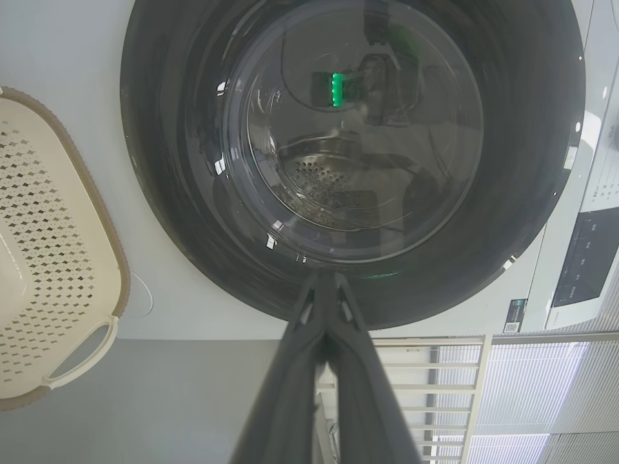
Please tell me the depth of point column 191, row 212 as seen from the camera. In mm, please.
The depth is 406 mm.
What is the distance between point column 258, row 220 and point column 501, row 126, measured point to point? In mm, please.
They're about 311 mm apart.
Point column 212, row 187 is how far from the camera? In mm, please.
Around 397 mm.
